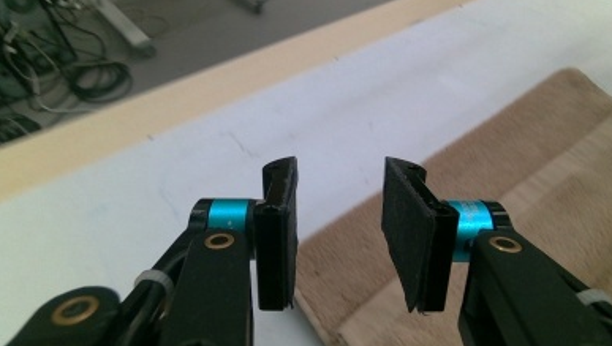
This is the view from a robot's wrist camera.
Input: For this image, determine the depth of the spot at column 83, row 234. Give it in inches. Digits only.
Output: 9
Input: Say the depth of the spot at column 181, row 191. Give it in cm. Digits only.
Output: 25
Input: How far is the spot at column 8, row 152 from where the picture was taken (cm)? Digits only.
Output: 27
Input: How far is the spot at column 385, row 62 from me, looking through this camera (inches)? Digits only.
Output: 14
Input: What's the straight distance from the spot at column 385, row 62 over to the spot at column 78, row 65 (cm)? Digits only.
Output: 135
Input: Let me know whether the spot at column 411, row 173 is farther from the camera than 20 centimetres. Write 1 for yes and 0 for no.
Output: 0
